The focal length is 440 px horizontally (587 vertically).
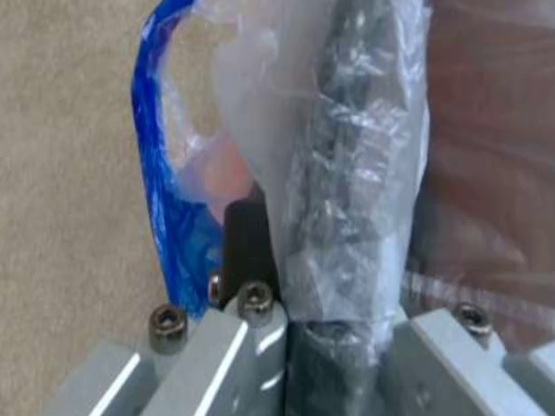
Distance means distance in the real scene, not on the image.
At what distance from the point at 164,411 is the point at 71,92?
0.368 meters

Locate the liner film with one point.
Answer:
(345, 166)

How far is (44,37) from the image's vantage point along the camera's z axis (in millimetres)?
373

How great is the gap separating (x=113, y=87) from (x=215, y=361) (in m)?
0.361

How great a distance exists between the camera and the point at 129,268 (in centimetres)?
38.9

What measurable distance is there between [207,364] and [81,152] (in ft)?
1.143

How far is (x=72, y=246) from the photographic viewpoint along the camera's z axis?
372 millimetres

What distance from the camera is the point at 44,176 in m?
0.367

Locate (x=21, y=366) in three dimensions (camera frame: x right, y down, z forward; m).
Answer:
(-0.215, 0.100, 0.351)

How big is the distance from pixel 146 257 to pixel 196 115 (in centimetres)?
11.3

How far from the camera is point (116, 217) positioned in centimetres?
38.7

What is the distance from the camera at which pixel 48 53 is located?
1.228ft

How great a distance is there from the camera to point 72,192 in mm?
375

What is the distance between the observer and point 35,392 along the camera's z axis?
1.162ft

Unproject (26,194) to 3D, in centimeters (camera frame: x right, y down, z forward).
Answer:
(-21.8, -0.9, 36.1)
